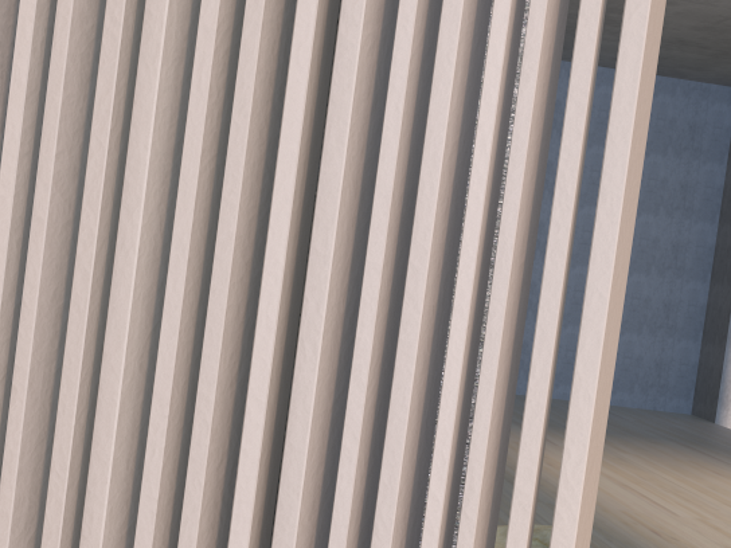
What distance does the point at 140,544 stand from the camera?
720mm

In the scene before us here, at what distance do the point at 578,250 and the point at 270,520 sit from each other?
30.6ft

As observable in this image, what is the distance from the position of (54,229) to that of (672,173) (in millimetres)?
9731

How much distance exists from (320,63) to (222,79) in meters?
0.06

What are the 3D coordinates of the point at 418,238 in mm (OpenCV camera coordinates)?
(33, -22, 741)

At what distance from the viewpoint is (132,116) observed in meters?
0.71

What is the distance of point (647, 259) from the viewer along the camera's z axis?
1001 cm

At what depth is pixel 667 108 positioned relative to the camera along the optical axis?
9.98 meters

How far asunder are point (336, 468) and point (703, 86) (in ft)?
32.2

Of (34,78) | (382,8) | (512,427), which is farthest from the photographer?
(512,427)

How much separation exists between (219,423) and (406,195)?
0.19 m

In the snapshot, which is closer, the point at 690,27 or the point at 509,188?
the point at 509,188

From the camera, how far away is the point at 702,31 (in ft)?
26.5

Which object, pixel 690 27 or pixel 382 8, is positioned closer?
pixel 382 8

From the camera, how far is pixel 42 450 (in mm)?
726

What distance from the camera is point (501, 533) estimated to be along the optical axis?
380cm

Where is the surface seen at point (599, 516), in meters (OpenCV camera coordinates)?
(1.02, 1.06, 5.20)

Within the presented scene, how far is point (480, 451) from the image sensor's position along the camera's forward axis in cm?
75

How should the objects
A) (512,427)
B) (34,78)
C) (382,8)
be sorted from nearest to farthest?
(34,78), (382,8), (512,427)

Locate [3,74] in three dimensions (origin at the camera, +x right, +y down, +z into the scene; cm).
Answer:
(-22, -12, 72)

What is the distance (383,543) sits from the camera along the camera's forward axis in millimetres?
743

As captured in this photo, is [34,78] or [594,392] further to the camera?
[594,392]

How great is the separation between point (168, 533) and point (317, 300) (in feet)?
0.57
